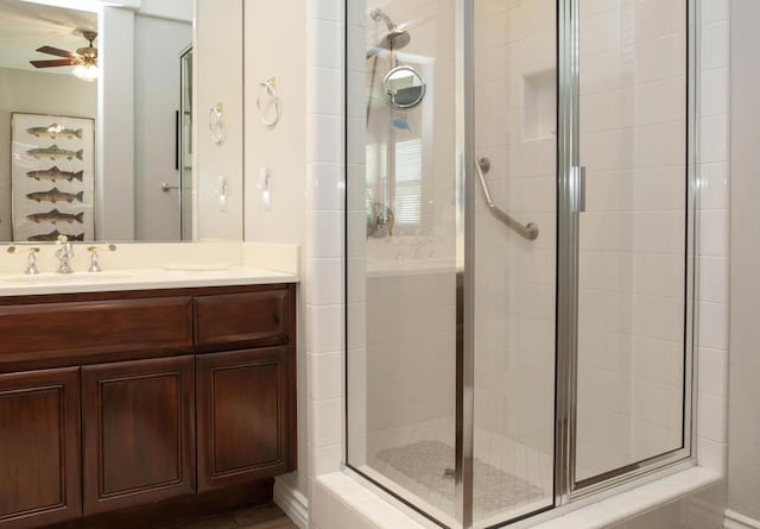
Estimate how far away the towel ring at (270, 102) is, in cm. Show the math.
Opposite edges: (264, 80), (273, 127)
Actual span ≈ 17.7 cm
Span in the image = √((273 - 264)² + (127 - 80)²) = 48 px
Focal length ≈ 600 px
Depth = focal length × actual span / span in the image = 600 × 17.7 / 48 = 221.2 cm
